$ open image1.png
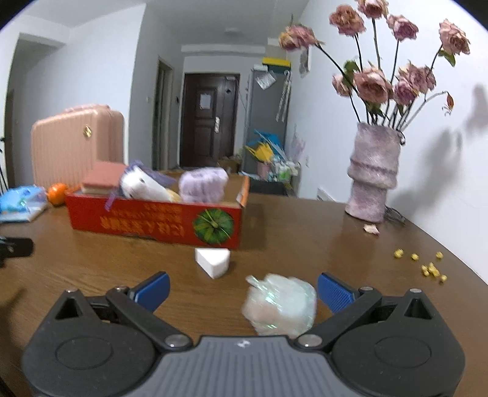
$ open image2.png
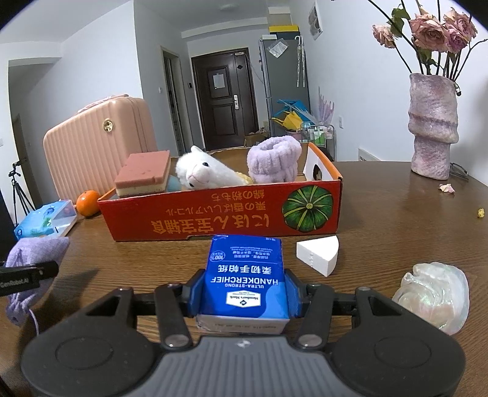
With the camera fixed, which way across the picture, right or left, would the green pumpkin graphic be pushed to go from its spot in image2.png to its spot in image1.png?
left

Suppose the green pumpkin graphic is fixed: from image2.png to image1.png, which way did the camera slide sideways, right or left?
right

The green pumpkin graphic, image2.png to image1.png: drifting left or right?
left

